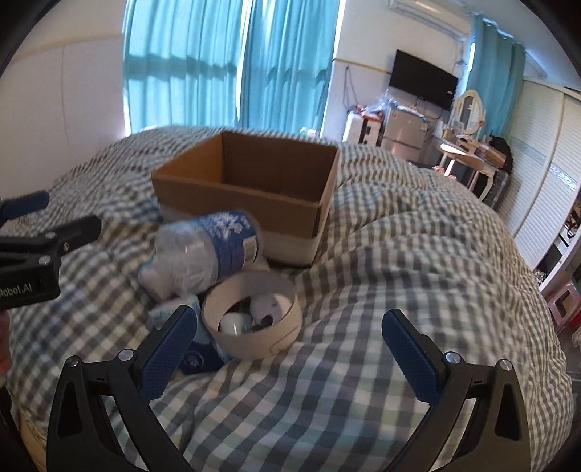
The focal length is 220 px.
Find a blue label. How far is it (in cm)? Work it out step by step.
Pixel: (231, 231)
Opposite edges: (222, 212), (241, 268)
Size in the image = sqrt((241 - 222)^2 + (268 - 212)^2) = 59 px
Actual size: about 5.5 cm
Distance = focal length * actual size / size in the image = 220 * 5.5 / 59 = 20.5 cm
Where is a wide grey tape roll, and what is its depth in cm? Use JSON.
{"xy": [265, 343], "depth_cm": 14.8}
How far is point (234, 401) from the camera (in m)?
0.109
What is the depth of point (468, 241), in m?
0.275
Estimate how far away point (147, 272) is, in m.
0.189
